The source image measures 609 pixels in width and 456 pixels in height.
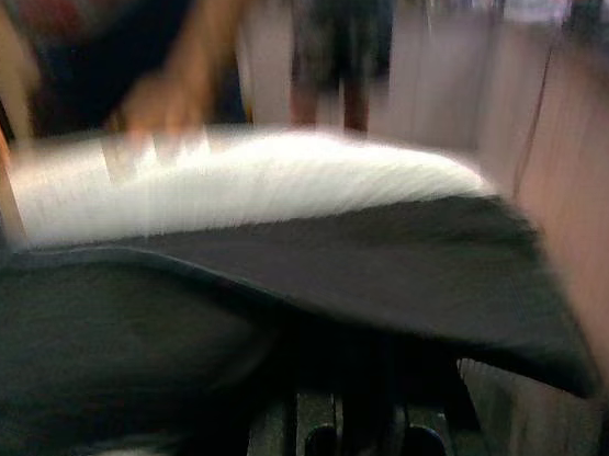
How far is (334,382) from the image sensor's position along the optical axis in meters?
0.069

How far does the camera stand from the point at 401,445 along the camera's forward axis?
6.4 centimetres

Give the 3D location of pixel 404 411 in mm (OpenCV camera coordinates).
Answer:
(15, 28, 66)

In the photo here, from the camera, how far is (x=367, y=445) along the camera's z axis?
6.6 cm

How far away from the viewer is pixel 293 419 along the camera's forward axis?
66mm

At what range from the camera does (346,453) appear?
0.066 m

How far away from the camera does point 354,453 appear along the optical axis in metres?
0.065

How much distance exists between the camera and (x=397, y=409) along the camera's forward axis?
67 mm

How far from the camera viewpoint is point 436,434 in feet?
0.208

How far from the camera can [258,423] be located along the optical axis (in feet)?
0.212
